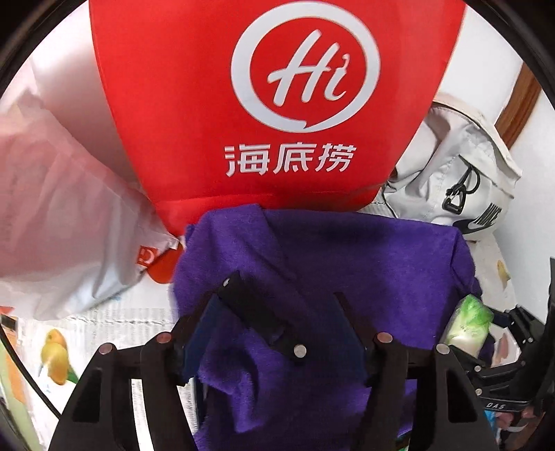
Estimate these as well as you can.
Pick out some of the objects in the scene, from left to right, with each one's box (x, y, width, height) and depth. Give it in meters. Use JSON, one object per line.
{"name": "purple cloth", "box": [174, 205, 307, 246], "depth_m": 0.203}
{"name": "black strap", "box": [217, 271, 88, 92], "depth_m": 0.159}

